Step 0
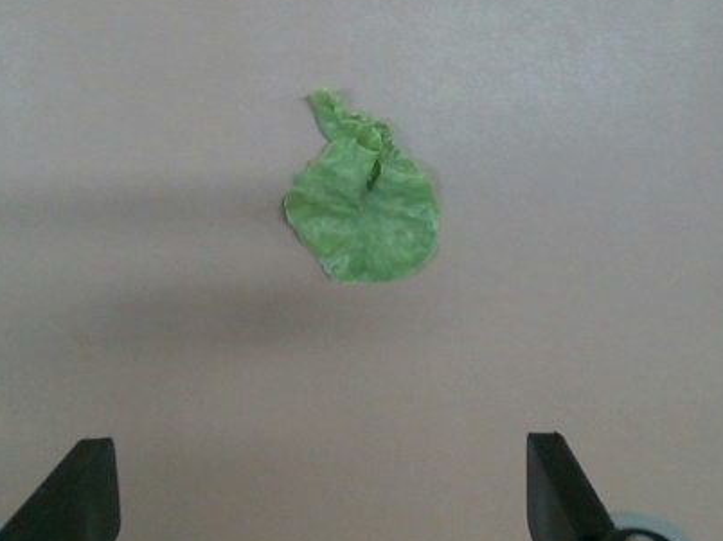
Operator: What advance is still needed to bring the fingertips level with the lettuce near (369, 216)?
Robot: 353 millimeters
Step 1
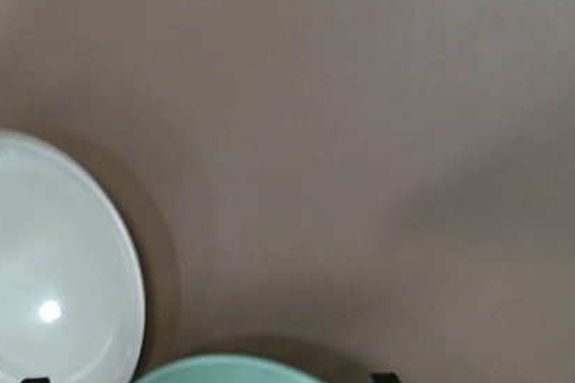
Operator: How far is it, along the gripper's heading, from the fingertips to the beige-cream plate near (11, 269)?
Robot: 187 millimeters
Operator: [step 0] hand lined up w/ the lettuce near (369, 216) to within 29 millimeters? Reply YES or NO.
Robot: YES
